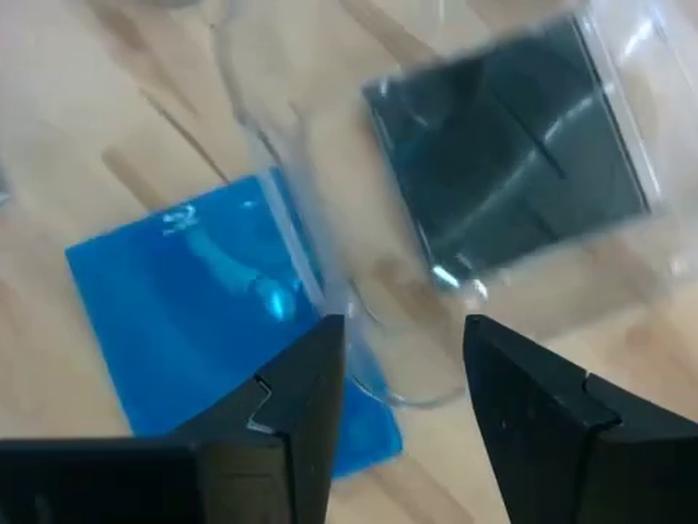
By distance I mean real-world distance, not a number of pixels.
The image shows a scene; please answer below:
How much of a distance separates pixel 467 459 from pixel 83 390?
223 mm

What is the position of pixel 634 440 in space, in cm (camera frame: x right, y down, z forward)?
(3.4, 2.1, 5.4)

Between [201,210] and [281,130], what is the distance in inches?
2.56

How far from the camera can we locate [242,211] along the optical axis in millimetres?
270

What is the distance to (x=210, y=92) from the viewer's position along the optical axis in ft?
0.914

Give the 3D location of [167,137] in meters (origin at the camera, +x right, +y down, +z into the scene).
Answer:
(-0.105, -0.072, 0.278)

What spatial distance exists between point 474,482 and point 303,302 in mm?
143

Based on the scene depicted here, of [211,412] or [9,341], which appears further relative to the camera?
[9,341]

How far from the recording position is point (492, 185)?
271 mm

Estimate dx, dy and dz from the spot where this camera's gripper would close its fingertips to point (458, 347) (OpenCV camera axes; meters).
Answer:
(0.048, 0.030, 0.161)

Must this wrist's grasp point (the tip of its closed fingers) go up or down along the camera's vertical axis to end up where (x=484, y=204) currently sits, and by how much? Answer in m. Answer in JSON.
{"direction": "up", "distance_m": 0.052}

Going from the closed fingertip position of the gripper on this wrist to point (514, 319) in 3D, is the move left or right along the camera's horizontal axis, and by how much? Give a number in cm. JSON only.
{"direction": "right", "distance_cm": 8.0}

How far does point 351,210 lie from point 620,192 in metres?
0.159

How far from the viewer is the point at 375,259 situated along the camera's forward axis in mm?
272

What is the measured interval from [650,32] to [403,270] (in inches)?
8.08

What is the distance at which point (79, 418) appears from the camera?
272 mm

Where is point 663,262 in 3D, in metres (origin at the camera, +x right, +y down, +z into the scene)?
(0.185, 0.000, 0.268)

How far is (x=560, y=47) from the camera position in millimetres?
272

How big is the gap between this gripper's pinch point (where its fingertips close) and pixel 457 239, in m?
0.172

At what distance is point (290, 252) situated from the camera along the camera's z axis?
10.57 inches

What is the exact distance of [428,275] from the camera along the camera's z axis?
0.271m

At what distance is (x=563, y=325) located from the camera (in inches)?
10.55

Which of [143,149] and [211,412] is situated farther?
[143,149]

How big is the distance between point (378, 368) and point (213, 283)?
0.105m

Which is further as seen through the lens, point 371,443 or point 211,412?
point 371,443
